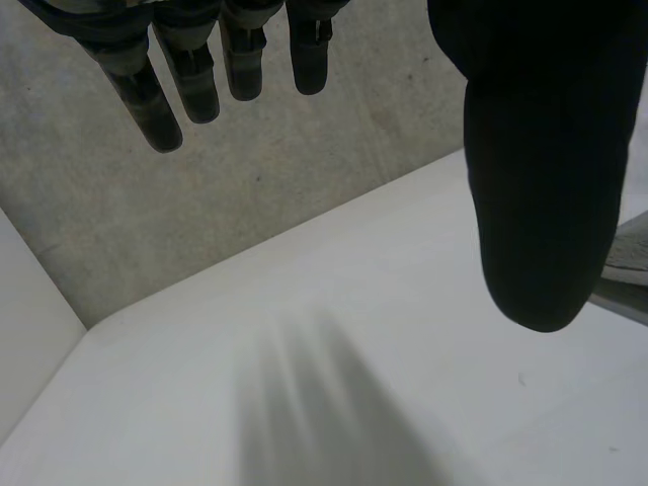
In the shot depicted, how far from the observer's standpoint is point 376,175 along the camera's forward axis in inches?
27.84

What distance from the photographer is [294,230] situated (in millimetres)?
671

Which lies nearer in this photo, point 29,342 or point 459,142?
point 29,342

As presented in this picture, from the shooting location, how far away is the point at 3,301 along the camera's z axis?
0.501m

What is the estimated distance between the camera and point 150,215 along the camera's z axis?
639mm

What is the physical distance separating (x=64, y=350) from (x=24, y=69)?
0.400 m

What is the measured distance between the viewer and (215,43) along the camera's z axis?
0.594 meters

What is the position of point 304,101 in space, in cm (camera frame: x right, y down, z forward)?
(-3.4, -23.6, 64.8)

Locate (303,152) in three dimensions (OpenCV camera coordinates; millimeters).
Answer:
(-37, -158, 669)

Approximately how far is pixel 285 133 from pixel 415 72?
0.249m

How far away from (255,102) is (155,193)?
21.6 cm

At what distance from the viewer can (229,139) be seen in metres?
0.636

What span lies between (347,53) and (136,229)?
44.8 centimetres

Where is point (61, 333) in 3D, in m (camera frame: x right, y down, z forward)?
(-0.386, 0.128, 0.576)

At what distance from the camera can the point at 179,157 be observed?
0.627m

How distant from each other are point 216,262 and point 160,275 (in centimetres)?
9.4

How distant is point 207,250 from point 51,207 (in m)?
0.240

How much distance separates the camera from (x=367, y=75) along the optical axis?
0.662 metres

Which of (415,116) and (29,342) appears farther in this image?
(415,116)

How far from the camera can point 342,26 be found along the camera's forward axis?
0.636 meters
